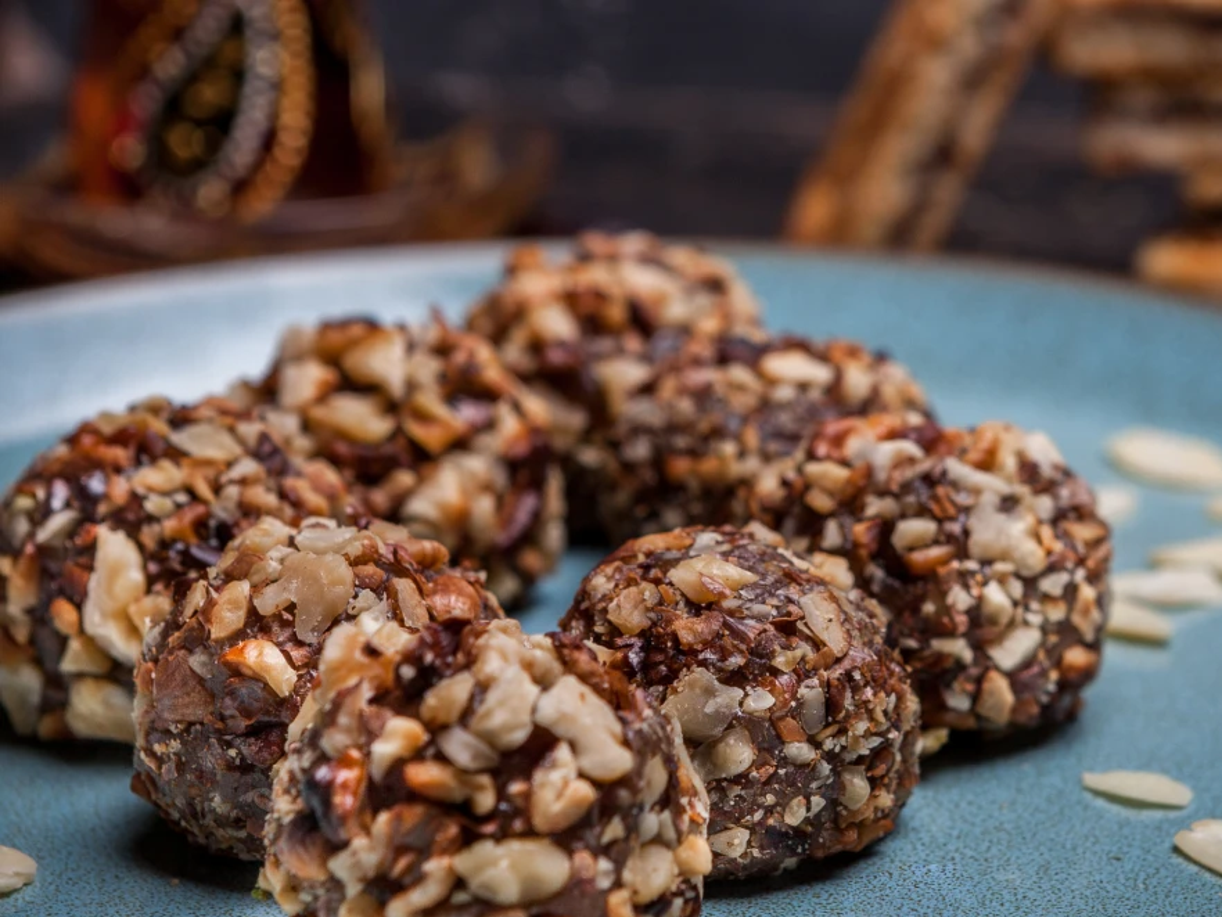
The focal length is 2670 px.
**Question:** Guess the length of the round dessert ball at pixel (761,689). Answer in a sentence.
**Answer:** It measures roughly 34 mm.

**Question:** How much distance separates the camera from the almond flake on plate at pixel (1171,460)? Tell me briefly.
**Answer:** 348 mm, roughly.

**Question:** camera to the round dessert ball at pixel (761,689) distance pls
Tell me briefly.
**Answer:** Roughly 237 mm from the viewpoint.

**Question:** The nut fragment at pixel (115,594) is how far from the round dessert ball at pixel (761,689)? Tell me briefly.
**Answer:** About 65 mm, straight-line.

**Question:** Estimate the distance from the camera to the nut fragment at pixel (115,594). Tell me briefly.
**Answer:** About 257 mm.

